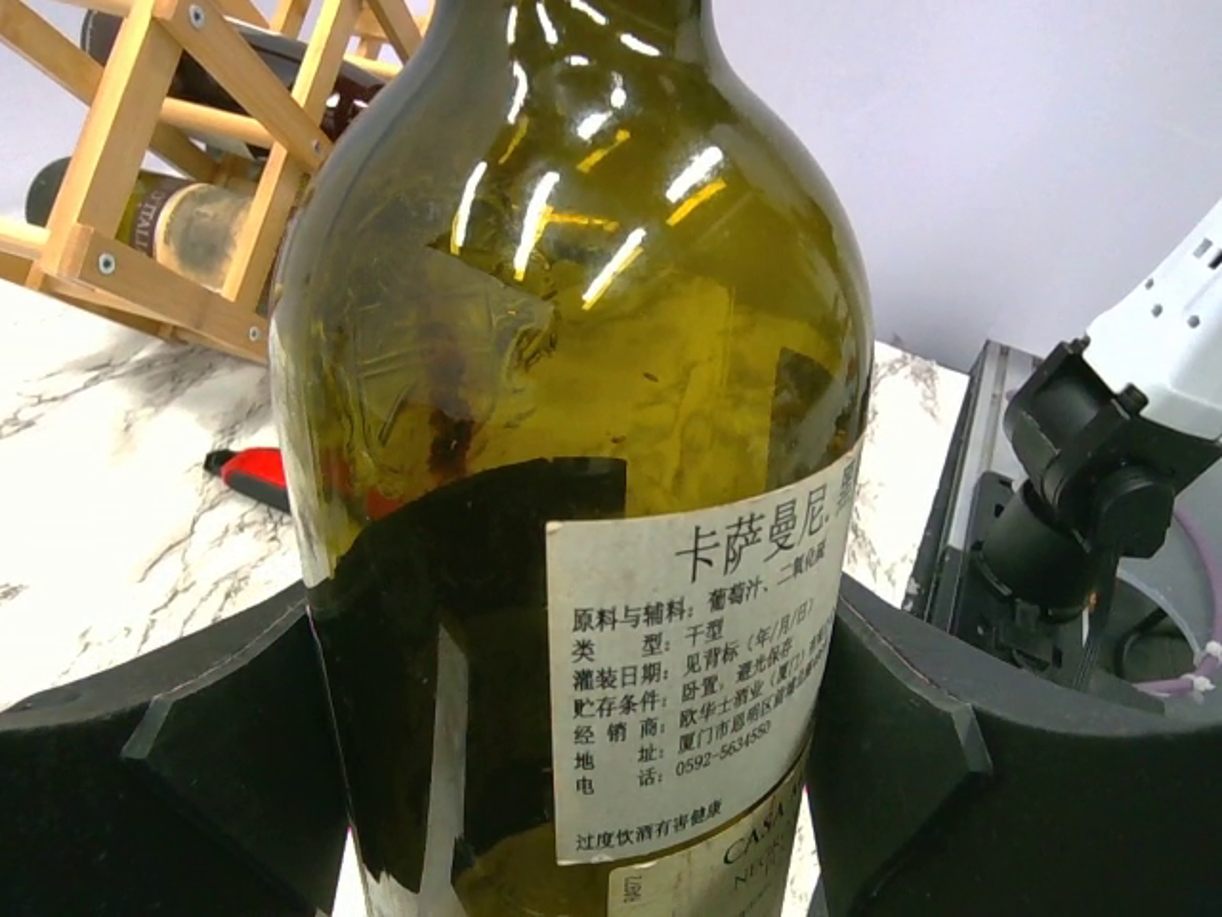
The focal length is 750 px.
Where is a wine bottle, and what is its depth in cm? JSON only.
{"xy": [569, 342], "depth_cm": 6.5}
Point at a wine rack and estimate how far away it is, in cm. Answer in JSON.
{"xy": [69, 258], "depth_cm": 27.1}
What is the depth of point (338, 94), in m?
0.434
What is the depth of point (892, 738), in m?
0.087
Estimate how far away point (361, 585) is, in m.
0.079
